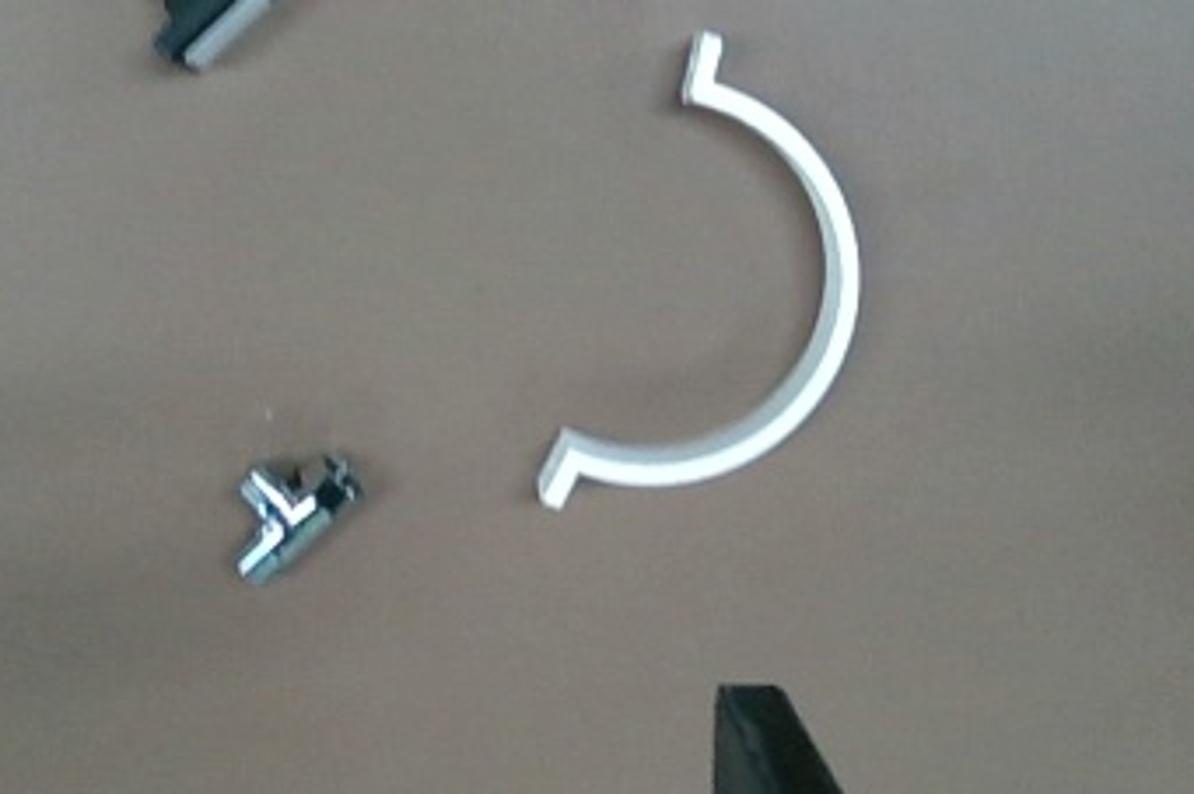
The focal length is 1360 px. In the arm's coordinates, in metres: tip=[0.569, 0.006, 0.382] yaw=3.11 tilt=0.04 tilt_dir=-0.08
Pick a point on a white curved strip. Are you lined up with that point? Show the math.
White curved strip: pixel (579, 456)
Going straight down, the gripper lands at: (423, 283)
Gap right in the picture ~ 0.061 m
Gap up in the picture ~ -0.066 m
Picture right, in the arm's axes = (cos(yaw), sin(yaw)) = (cos(3.11), sin(3.11)) = (-1.000, 0.032)
Picture up, in the arm's axes = (-sin(yaw), cos(yaw)) = (-0.032, -1.000)
Move = gap right * picture right + gap up * picture up = 0.061 * (-1.000, 0.032) + (-0.066) * (-0.032, -1.000) = (-0.059, 0.068) m
Goal = tip + move = (0.569, 0.006) + (-0.059, 0.068) = (0.510, 0.074) m
Length of the move = sqrt((-0.059)**2 + 0.068**2) = 0.090 m
Lined up (within 0.02 m)? 0.090 >= 0.02, so no
